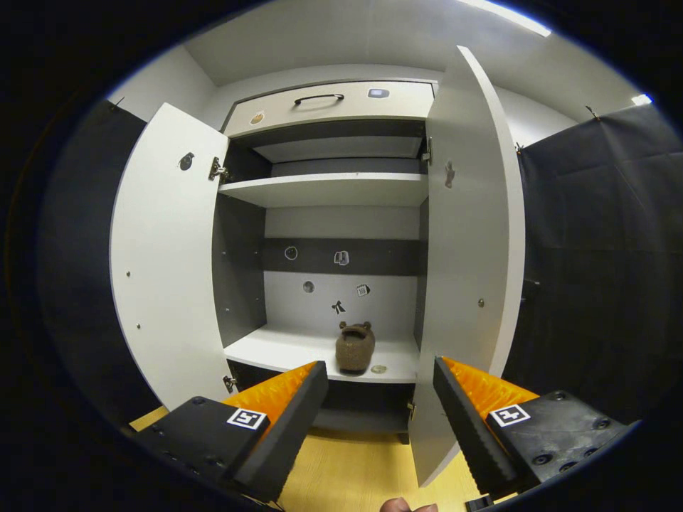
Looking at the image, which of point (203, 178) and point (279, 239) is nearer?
point (203, 178)

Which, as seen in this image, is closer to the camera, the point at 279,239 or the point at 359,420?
the point at 359,420

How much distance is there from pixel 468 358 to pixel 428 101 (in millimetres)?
541

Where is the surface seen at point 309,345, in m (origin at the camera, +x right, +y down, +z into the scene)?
(-0.096, 0.282, 0.593)

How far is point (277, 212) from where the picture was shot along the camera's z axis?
0.75 m

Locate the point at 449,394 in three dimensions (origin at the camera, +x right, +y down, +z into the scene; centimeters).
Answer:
(5.5, 8.6, 9.1)

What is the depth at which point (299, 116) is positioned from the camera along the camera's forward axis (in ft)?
1.32

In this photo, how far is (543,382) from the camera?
1.914ft

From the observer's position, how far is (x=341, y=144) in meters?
0.56

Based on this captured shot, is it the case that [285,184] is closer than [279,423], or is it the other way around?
[279,423]

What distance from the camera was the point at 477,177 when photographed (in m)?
0.17

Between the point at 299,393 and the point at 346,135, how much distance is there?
56.4 centimetres

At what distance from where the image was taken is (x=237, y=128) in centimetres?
42.1

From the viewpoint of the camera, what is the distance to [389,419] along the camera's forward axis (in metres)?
0.43

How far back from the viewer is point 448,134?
0.794 ft

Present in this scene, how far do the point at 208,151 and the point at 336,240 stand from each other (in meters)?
0.48

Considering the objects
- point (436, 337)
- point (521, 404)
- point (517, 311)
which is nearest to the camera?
point (521, 404)

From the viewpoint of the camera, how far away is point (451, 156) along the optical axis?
0.24m

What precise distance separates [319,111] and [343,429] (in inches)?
32.71

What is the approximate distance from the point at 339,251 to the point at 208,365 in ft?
1.74

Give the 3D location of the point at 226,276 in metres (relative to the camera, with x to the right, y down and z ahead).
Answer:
(-0.302, 0.059, 0.539)

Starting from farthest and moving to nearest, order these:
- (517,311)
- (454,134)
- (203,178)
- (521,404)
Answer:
(203,178) > (454,134) > (517,311) > (521,404)

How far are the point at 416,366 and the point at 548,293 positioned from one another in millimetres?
821
